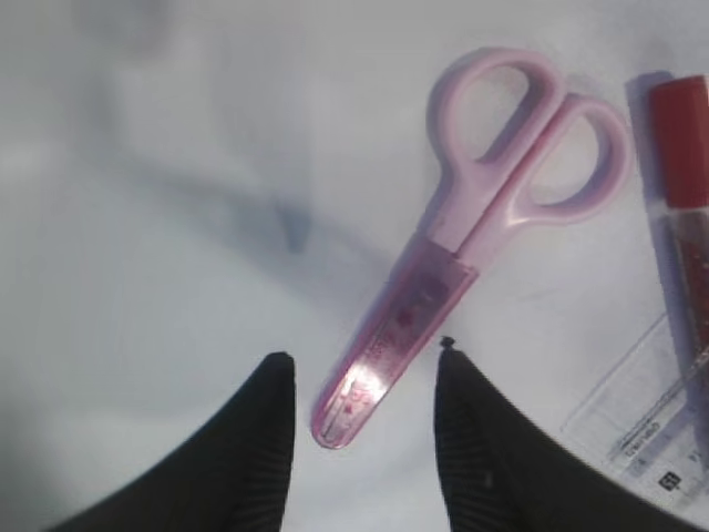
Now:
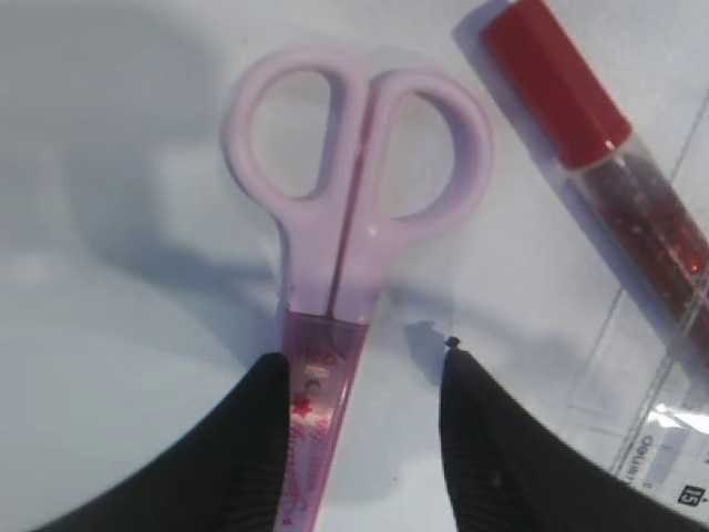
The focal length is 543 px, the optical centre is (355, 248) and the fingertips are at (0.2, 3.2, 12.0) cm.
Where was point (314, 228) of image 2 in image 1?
[475, 186]
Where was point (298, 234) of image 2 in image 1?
[461, 185]
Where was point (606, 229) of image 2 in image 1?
[678, 259]
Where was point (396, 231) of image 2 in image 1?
[531, 212]
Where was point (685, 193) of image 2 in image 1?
out of view
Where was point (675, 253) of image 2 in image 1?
out of view
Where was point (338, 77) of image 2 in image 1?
[544, 83]
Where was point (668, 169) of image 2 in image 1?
out of view
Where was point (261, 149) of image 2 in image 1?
[463, 114]
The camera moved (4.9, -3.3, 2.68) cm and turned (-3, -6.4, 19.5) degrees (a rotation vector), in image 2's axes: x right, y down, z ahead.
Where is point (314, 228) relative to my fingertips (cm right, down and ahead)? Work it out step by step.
Match in image 1: (475, 186)
Lens distortion: small
Without the rotation = (475, 186) rotated by (3, 6.4, -19.5) degrees = (507, 107)
Disparity in x = 507 - 314 = 193 px
Pixels from centre = 507 - 355 = 152 px
Depth = (focal length * move right - pixels from centre * move ahead) / disparity = (543 * 4.9 - 152 * 2.68) / 193 = (2660.7 - 407.36) / 193 = 2253.34 / 193 = 11.7 cm
Right of the camera = (x - centre x) * depth / focal length = (314 - 355) * 11.7 / 543 = -0.9 cm
Down from the camera = (y - centre y) * depth / focal length = (228 - 248) * 11.7 / 543 = -0.4 cm
From the fingertips = (right, down, depth) - fingertips = (-0.9, -0.4, 11.7) - (0.2, 3.2, 12.0) = (-1.1, -3.6, -0.3) cm
Between the fingers? no
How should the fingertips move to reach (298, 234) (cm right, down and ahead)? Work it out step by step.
Match in image 1: (461, 185)
Lens distortion: small
Without the rotation = (461, 185) rotated by (3, 6.4, -19.5) degrees = (492, 111)
Disparity in x = 492 - 298 = 194 px
Pixels from centre = 492 - 355 = 137 px
Depth = (focal length * move right - pixels from centre * move ahead) / disparity = (543 * 4.9 - 137 * 2.68) / 194 = (2660.7 - 367.16) / 194 = 2293.54 / 194 = 11.8 cm
Right of the camera = (x - centre x) * depth / focal length = (298 - 355) * 11.8 / 543 = -1.2 cm
Down from the camera = (y - centre y) * depth / focal length = (234 - 248) * 11.8 / 543 = -0.3 cm
From the fingertips = (right, down, depth) - fingertips = (-1.2, -0.3, 11.8) - (0.2, 3.2, 12.0) = (-1.4, -3.5, -0.2) cm
Between the fingers? no
